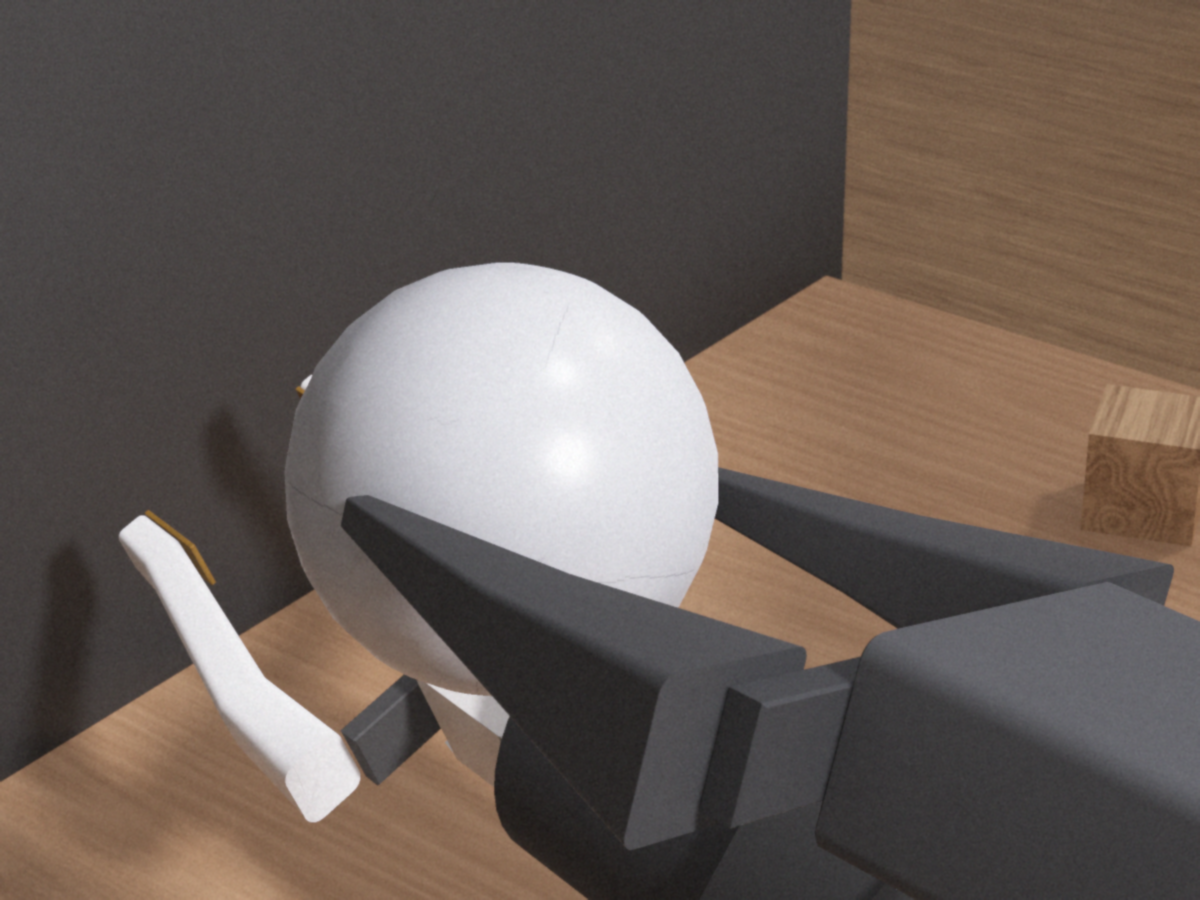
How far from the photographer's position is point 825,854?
532mm

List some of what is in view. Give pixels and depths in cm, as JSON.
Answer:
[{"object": "ball", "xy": [501, 446], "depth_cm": 36.5}]

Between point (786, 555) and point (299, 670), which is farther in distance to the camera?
point (299, 670)

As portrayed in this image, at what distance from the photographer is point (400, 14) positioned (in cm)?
80.5

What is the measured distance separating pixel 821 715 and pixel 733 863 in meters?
0.232

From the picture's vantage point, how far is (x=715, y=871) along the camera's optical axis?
0.544 metres

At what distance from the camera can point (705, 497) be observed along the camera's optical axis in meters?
0.386

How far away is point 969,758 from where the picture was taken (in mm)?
309

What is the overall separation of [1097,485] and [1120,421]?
2.3cm

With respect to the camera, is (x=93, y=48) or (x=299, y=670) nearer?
(x=93, y=48)

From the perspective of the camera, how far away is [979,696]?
1.012 ft

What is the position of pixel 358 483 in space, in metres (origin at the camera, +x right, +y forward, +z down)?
(-0.035, 0.371, 0.005)

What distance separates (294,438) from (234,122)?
390mm

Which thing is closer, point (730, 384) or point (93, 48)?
point (93, 48)

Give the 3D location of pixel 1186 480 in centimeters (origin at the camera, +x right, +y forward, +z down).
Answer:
(19.6, 86.0, 1.0)

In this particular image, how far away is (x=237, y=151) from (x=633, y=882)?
0.956 feet

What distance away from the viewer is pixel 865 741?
0.319 metres

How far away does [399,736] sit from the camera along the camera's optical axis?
64.1 centimetres
